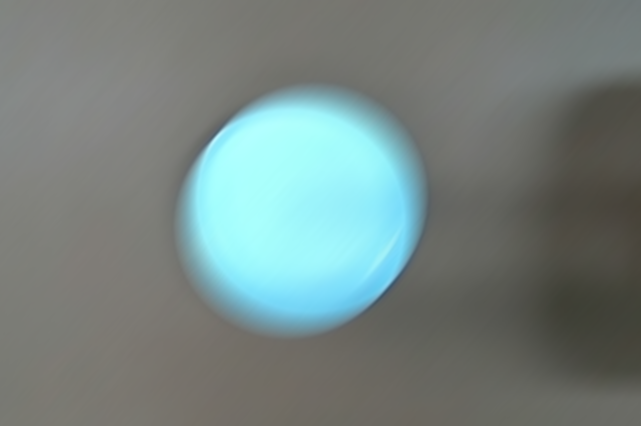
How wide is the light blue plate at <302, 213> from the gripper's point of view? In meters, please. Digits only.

0.187

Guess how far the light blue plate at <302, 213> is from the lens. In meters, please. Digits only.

0.579

